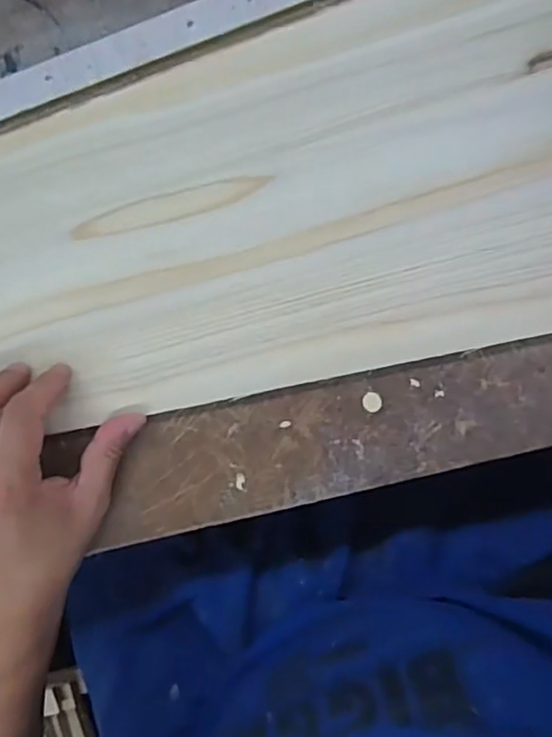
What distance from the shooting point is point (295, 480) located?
0.37 metres

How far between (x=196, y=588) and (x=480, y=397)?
0.885 ft

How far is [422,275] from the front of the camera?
356mm

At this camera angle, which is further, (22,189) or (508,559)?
(508,559)

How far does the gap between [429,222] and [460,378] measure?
98mm

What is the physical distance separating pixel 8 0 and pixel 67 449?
0.31 metres

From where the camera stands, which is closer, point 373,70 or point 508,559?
point 373,70

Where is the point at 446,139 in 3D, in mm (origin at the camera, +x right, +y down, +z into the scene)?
(104, -140, 352)

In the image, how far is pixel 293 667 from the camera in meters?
0.40

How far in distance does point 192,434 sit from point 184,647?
20.6 centimetres

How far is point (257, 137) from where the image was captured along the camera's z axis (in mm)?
365

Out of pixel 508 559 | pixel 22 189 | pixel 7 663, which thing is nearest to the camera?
pixel 7 663

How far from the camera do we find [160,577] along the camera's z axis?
0.49 m

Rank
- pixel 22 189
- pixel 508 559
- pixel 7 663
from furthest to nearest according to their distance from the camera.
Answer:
pixel 508 559, pixel 22 189, pixel 7 663

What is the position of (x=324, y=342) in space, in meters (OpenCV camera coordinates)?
(0.030, -0.016, 0.360)

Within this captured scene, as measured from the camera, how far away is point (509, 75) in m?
0.35

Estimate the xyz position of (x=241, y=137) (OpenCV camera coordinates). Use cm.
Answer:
(-2.2, -14.8, 36.7)

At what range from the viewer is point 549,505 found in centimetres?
43.6

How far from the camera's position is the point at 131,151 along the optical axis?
0.37m

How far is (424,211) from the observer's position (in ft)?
1.17

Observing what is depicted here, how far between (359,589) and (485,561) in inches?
3.76

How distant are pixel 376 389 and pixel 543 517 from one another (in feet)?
0.60

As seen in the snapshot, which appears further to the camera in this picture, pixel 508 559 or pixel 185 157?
pixel 508 559
